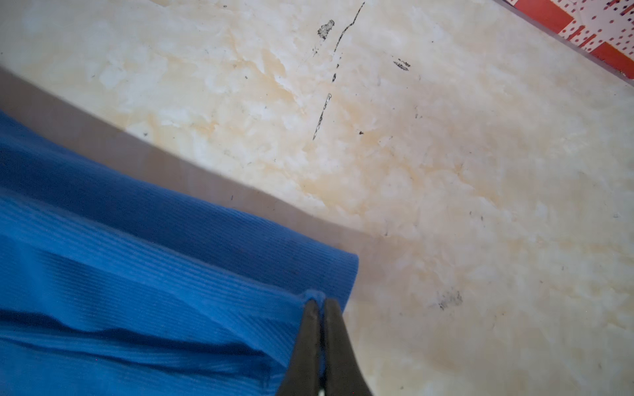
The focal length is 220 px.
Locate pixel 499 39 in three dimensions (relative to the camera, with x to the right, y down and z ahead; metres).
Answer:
(0.191, -0.153, 0.235)

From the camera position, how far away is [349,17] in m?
0.206

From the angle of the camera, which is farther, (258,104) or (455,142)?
(455,142)

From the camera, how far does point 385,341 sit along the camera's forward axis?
5.94 inches

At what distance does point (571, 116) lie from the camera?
0.228 meters

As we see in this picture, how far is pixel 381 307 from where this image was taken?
155mm

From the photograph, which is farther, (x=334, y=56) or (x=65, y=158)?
(x=334, y=56)

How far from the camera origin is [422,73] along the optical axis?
20.6 cm

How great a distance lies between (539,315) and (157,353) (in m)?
0.268

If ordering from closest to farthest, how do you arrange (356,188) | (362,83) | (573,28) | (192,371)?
(192,371) < (356,188) < (362,83) < (573,28)

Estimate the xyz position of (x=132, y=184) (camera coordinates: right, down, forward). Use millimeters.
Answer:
(-115, -5, 136)

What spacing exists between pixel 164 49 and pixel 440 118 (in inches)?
9.12

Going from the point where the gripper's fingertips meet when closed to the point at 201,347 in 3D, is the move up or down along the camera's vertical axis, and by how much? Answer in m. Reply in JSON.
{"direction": "down", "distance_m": 0.034}

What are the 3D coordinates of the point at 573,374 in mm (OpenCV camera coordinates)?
(194, 130, 169)

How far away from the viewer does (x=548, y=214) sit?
197 millimetres

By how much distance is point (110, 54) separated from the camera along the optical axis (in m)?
0.161

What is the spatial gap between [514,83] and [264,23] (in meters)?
0.248

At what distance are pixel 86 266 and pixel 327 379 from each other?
0.144 metres

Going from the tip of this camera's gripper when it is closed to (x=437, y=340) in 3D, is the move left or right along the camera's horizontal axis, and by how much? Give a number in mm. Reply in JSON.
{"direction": "right", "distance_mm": 84}

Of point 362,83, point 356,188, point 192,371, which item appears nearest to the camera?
point 192,371

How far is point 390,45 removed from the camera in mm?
207

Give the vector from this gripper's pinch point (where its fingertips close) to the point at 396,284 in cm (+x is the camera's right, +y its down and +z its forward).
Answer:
(5.7, 1.1, 6.6)

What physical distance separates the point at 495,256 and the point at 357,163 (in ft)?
0.431

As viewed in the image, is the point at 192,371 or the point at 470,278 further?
the point at 470,278

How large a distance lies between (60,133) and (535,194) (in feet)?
1.208

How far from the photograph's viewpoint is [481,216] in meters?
0.184

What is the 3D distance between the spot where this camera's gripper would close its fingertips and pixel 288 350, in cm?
4.0
